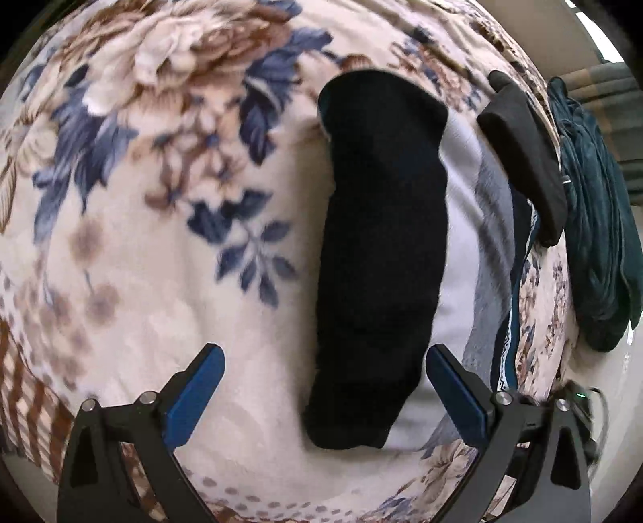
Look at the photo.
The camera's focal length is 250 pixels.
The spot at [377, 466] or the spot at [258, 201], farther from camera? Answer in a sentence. It's the spot at [377, 466].
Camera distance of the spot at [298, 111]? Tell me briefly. Close to 14.2 cm.
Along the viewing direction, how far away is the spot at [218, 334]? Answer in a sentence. It's 12.8 cm away.
